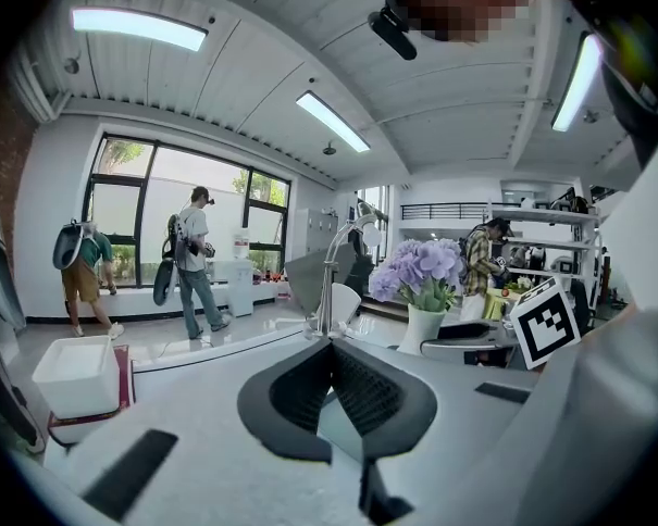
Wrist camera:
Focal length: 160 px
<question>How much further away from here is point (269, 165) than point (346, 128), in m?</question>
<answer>~1.09 m</answer>
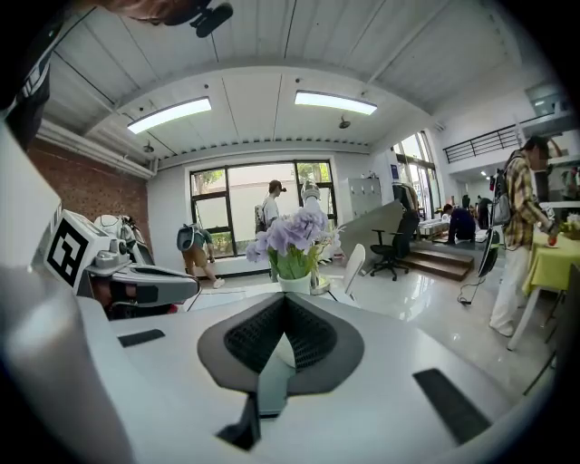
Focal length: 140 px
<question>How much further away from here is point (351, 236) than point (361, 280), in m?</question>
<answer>~0.41 m</answer>
